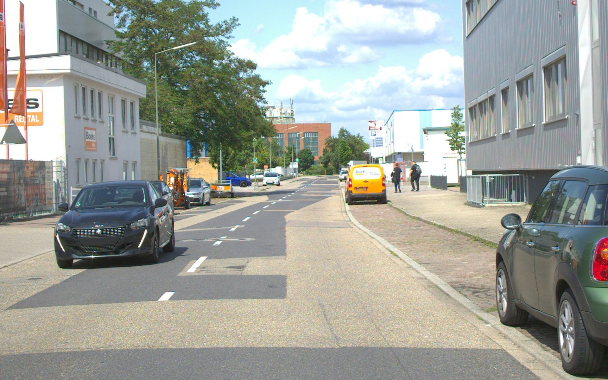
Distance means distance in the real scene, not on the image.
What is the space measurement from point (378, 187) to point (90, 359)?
41124 mm

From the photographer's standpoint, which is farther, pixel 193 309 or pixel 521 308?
pixel 193 309

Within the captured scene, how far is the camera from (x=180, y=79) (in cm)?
7285

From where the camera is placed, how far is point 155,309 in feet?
39.6

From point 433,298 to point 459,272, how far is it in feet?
11.0

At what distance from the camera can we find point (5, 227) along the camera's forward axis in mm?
32130

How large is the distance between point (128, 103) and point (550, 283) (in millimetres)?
44956

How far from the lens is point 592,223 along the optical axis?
26.1 ft

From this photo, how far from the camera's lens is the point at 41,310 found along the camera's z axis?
12.6 m

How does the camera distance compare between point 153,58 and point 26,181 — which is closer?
point 26,181

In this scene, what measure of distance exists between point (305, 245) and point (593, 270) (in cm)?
1494

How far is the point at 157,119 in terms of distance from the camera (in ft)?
216

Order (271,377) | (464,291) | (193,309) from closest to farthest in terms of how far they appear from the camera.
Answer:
(271,377) → (193,309) → (464,291)

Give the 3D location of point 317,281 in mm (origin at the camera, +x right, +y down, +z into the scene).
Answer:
(211, 1321, 15209)

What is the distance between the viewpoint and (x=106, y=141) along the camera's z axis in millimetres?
47975

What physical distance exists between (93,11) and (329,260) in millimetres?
60446

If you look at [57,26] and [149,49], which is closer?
[57,26]

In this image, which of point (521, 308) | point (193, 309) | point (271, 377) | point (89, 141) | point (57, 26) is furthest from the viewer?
point (57, 26)

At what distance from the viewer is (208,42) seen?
72.4m

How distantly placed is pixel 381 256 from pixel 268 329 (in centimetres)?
969

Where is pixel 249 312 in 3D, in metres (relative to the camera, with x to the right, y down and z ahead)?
(-0.57, 1.36, 11.71)

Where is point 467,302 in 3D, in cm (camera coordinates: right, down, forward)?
(201, 140, 1315)

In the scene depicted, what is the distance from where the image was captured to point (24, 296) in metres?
14.1
